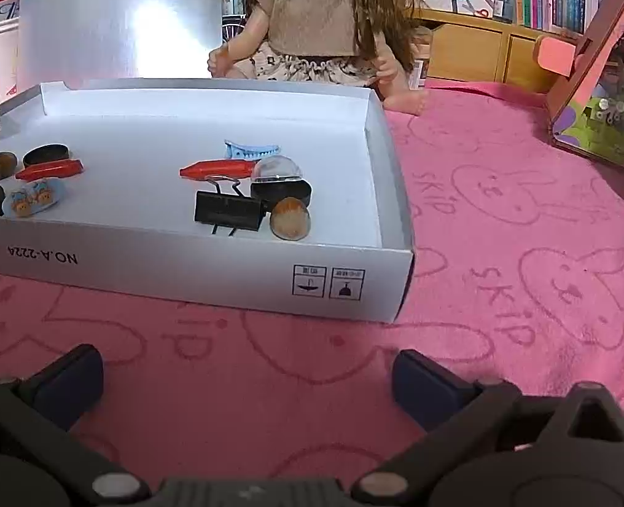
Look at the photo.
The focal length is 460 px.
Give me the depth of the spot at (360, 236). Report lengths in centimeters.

23.1

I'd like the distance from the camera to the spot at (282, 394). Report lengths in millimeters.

152

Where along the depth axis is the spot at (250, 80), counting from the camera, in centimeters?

34.7

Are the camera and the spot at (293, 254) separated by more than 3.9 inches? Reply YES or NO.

YES.

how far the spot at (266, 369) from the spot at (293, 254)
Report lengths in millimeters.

42

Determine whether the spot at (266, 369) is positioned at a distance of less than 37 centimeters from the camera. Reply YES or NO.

YES.

